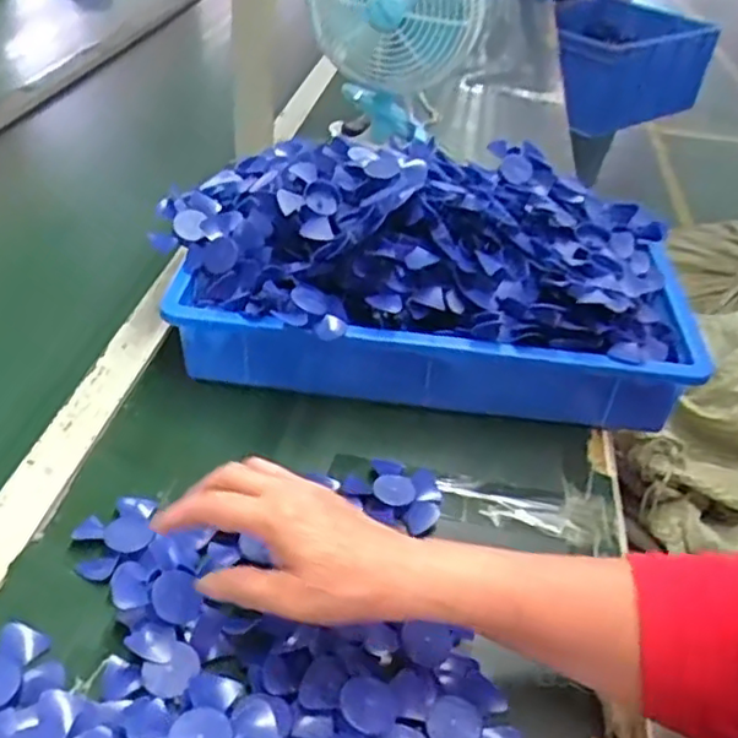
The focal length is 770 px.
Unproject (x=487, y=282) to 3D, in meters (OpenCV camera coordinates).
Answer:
(0.092, -0.067, 0.597)

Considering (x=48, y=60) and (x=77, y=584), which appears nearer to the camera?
(x=77, y=584)

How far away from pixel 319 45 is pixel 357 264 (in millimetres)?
471

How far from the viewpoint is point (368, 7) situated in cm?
81.4

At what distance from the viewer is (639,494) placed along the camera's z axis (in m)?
0.802

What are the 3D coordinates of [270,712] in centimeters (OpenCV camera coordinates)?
(-5.1, 17.8, 39.6)

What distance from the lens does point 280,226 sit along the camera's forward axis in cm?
62.3

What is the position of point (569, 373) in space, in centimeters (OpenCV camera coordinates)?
(15.4, 0.3, 58.8)

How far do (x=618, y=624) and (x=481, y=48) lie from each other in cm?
115.3

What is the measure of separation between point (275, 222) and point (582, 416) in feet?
0.964

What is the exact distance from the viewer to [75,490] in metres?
0.540

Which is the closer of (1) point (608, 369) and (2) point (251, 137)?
(1) point (608, 369)

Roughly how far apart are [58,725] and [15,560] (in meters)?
0.138

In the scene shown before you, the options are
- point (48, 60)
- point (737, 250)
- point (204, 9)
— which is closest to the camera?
point (737, 250)

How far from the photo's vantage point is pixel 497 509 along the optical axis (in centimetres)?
56.1

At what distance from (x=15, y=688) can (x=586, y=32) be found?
1552 mm

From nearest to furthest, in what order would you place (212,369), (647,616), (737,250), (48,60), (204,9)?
(647,616) < (212,369) < (737,250) < (48,60) < (204,9)

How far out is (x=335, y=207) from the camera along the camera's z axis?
0.628 metres

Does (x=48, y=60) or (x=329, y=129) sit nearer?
(x=329, y=129)

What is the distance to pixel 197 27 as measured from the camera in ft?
7.546

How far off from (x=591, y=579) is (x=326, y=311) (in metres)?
0.288

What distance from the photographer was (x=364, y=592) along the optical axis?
0.385m

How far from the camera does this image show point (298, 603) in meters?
0.389
